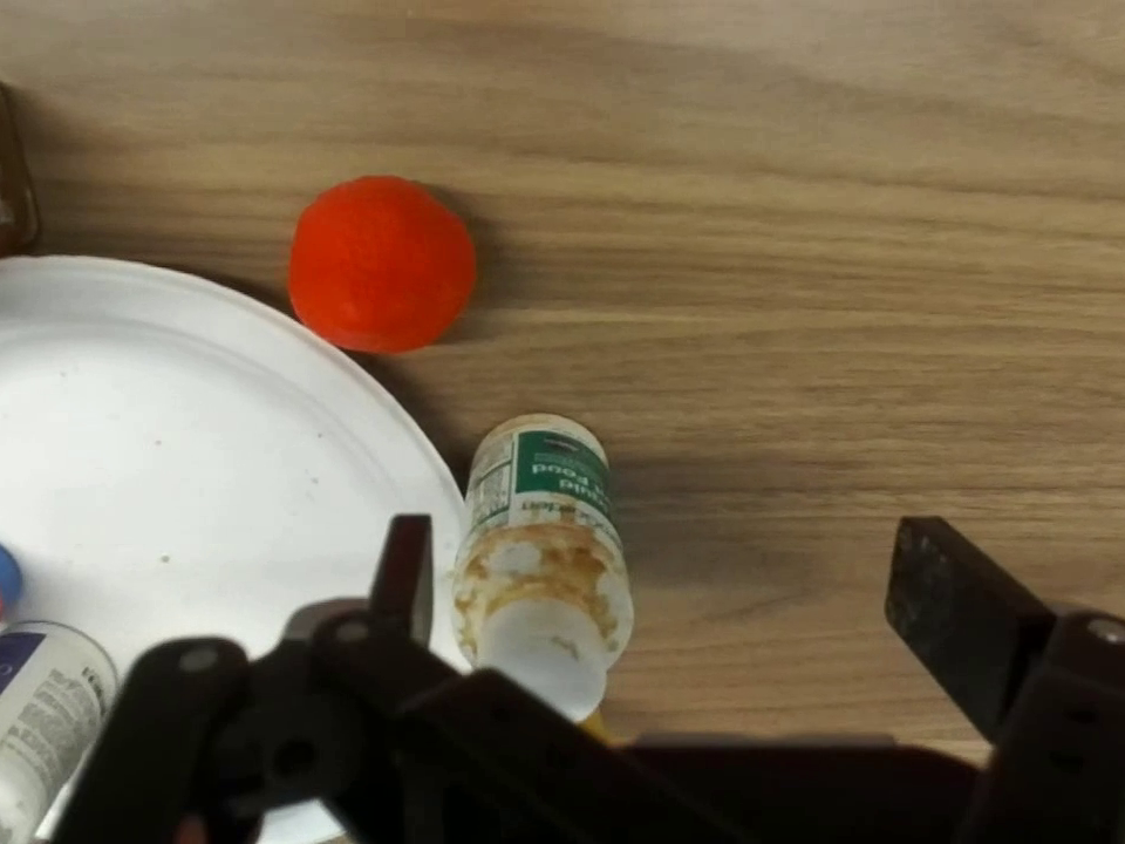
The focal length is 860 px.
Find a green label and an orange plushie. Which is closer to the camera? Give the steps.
Green label: at (565, 467), depth ≈ 22.5 cm
Orange plushie: at (382, 264), depth ≈ 19.4 cm
Comparison: 19.4 < 22.5
Closer: orange plushie
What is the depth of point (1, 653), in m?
0.270
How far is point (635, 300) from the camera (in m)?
0.240
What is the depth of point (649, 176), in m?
0.227
